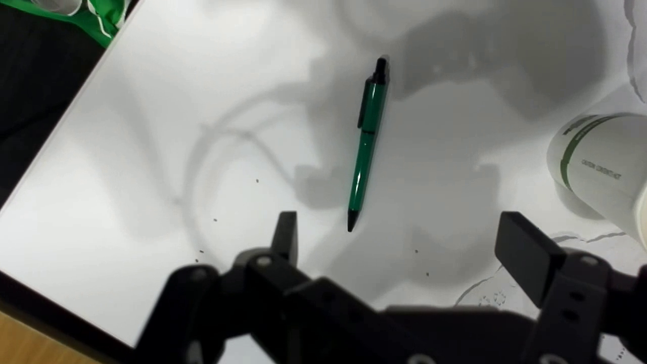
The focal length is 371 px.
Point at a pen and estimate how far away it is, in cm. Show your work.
Location: (367, 134)
Edges: (350, 231), (381, 56)
Size in pixels = √((381 − 350)² + (231 − 56)²) = 178 px
Real size ≈ 13.8 cm
Depth = focal length × real size ÷ size in pixels = 371 × 13.8 ÷ 178 = 28.8 cm
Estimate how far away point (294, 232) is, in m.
0.139
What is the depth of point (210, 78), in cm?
26.9
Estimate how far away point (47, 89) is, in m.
0.984
